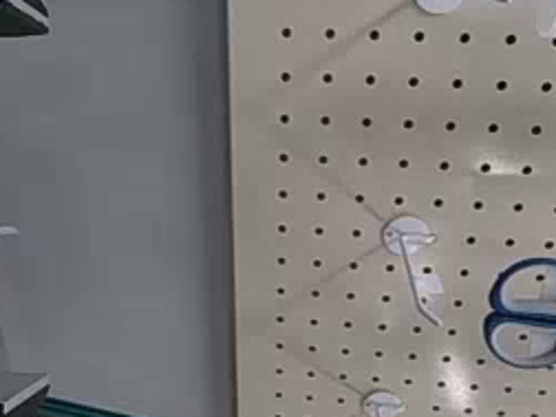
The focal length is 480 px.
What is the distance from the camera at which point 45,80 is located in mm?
379

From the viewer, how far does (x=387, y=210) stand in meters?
0.360

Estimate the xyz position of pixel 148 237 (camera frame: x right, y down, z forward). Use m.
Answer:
(-0.114, 0.026, 0.425)

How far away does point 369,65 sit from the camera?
0.319 metres

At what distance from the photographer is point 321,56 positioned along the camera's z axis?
32.0cm

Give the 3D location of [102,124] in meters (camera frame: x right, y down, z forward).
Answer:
(-0.142, -0.068, 0.387)

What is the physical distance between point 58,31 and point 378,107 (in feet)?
0.809

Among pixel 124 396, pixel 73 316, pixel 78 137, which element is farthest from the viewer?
pixel 124 396

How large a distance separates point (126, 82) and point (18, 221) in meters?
0.174

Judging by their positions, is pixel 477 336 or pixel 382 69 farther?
pixel 477 336

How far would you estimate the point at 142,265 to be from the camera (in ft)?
1.439

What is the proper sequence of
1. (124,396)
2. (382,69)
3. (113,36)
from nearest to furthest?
(382,69) → (113,36) → (124,396)

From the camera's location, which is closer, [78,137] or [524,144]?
[524,144]

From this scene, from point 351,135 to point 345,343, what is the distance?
0.184m

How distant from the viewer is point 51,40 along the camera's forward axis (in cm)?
36.5

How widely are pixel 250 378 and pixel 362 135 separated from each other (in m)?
0.249

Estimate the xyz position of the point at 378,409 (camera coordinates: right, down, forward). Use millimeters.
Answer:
(92, 184, 435)

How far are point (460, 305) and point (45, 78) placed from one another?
0.379 meters

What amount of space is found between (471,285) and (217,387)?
27.1 cm

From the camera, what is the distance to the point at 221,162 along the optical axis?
1.279 ft

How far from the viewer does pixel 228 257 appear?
425 mm

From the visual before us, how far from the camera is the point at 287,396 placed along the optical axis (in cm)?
44.7

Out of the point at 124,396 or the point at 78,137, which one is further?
the point at 124,396
